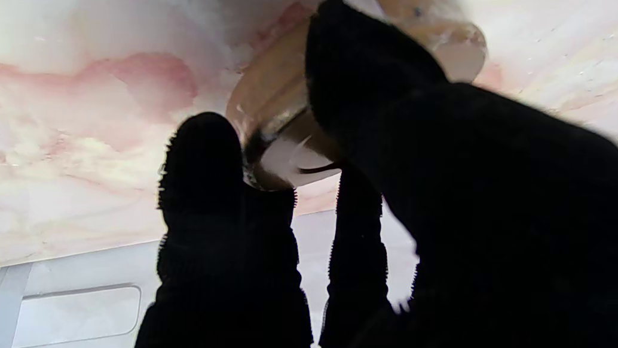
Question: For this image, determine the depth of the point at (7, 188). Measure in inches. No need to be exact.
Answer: 7 in.

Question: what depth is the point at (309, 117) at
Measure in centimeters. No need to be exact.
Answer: 10 cm.

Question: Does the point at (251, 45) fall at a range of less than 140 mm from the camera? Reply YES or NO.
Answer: YES.

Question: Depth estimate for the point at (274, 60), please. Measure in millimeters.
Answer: 105 mm.

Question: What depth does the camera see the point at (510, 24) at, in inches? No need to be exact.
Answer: 5 in.

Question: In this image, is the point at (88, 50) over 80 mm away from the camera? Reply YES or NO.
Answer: YES.

